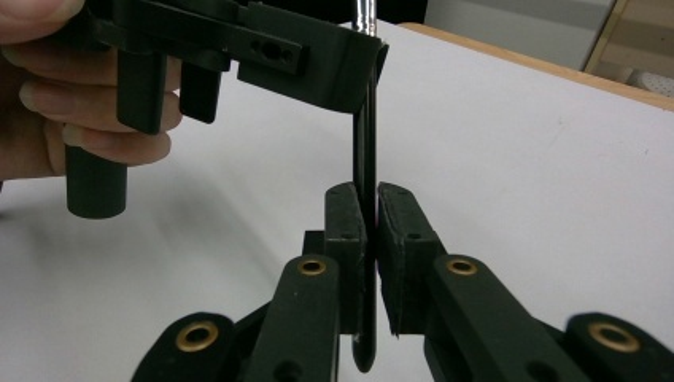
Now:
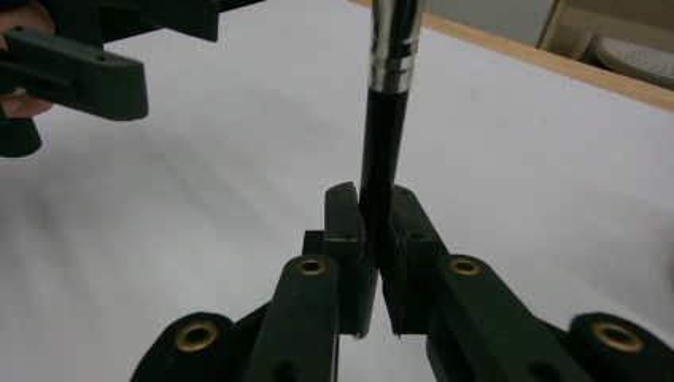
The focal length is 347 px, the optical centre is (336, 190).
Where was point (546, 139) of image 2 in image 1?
[652, 171]
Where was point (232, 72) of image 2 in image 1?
hidden
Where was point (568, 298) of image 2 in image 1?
out of view
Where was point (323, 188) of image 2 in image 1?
hidden
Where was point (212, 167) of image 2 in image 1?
[305, 186]
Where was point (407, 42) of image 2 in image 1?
moved
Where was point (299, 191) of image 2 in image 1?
hidden
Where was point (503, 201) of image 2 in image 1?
[623, 235]
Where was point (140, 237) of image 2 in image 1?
[243, 255]
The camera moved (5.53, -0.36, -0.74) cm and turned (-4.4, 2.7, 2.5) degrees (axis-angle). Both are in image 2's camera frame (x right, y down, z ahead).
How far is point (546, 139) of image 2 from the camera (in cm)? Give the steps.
Same point in image 1: (652, 171)
Lens distortion: small
Without the rotation = (652, 171) rotated by (4.4, -2.7, -2.5) degrees = (624, 132)
Disparity in x = 624 - 546 = 78 px
Pixels from centre = 624 - 336 = 288 px
Depth = (focal length * move right - pixels from centre * move ahead) / disparity = (347 * 5.53 - 288 * (-0.74)) / 78 = (1918.91 - (-213.12)) / 78 = 2132.03 / 78 = 27.3 cm
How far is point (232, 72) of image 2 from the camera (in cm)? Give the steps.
Same point in image 1: hidden, so can't triangulate
Depth ~ 35.1 cm
